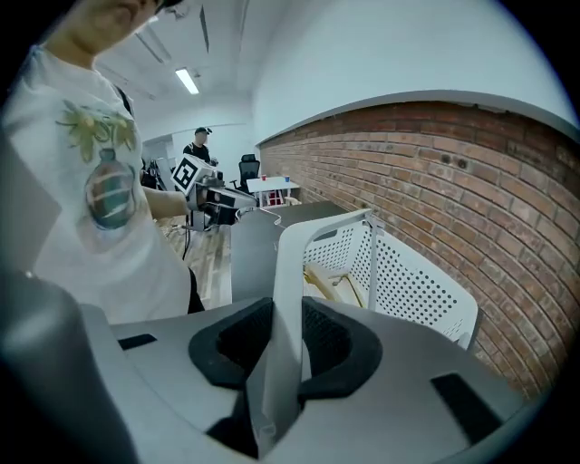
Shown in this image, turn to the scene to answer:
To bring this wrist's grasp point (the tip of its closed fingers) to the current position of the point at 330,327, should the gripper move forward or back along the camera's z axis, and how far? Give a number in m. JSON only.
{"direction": "back", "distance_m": 0.036}

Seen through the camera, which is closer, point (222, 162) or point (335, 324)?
point (335, 324)

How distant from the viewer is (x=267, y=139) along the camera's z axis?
7.939ft

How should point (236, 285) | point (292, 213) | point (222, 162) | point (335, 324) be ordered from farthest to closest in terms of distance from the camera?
point (222, 162)
point (292, 213)
point (236, 285)
point (335, 324)

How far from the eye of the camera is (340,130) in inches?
32.27

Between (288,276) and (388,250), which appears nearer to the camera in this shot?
(288,276)

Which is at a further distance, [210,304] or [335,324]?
[210,304]

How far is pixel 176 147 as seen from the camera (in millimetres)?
3041

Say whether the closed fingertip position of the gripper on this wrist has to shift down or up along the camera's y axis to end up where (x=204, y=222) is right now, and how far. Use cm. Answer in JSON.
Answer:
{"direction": "up", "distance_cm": 6.8}

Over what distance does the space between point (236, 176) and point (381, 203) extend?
4.012 m

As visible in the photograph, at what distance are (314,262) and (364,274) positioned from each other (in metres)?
0.173

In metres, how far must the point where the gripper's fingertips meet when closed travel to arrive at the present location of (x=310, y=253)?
0.230

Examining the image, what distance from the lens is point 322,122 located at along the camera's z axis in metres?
0.971

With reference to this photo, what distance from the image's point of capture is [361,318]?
0.218 feet

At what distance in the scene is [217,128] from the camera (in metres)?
3.154

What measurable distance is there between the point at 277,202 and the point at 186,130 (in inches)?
155.63

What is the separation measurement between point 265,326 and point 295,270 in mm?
56

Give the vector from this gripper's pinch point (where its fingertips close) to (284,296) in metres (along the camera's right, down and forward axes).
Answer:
(0.004, 0.005, 0.004)

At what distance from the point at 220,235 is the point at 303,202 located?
1406 millimetres

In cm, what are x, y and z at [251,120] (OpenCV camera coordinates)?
(-103.3, -315.5, 327.6)

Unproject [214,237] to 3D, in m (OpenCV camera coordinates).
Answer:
(-1.155, 0.133, 2.021)

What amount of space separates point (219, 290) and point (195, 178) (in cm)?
130.6

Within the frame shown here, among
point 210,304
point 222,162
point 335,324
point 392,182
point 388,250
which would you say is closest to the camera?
point 335,324

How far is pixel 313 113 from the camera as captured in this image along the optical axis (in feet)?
2.852

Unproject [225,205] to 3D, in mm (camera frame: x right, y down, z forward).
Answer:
(-124, -48, 259)

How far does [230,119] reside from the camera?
10.290 feet

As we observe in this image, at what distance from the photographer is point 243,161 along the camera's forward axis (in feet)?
9.167
